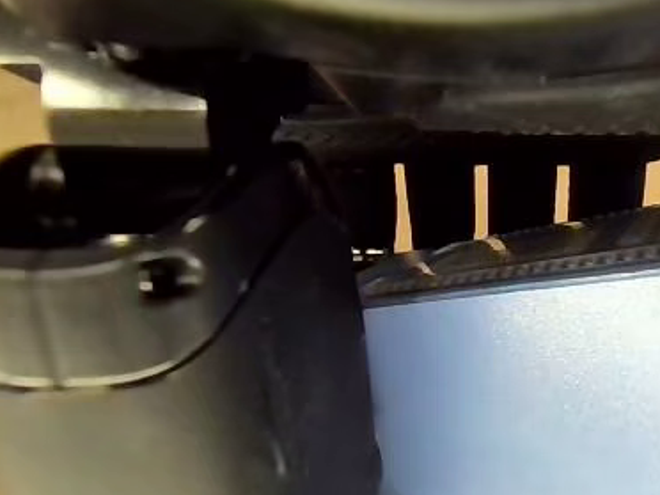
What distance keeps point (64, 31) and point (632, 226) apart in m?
0.071

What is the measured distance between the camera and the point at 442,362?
0.253 ft

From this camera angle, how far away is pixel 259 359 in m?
0.056

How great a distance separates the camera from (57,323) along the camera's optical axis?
0.050m

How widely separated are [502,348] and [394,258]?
0.028 m

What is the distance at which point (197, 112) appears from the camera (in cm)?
5.7

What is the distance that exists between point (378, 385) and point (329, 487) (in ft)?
0.061

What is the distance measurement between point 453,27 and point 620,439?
2.34 inches

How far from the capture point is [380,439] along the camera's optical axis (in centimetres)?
8.5

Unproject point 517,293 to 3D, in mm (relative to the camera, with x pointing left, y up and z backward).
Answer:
(-25, -6, -70)

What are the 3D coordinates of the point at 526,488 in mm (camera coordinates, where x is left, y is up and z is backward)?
(-30, -38, -77)

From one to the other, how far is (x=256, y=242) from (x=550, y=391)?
0.046 meters

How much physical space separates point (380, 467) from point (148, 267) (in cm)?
5.2

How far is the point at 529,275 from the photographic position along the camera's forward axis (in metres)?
0.071

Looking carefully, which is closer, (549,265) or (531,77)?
(531,77)

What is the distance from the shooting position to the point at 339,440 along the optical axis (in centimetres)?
7.0

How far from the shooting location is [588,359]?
68mm

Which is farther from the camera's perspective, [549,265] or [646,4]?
[549,265]

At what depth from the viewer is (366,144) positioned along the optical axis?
8.8cm

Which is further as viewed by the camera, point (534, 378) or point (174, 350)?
point (534, 378)

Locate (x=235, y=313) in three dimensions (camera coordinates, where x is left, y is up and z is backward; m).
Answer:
(0.009, -0.006, -0.054)
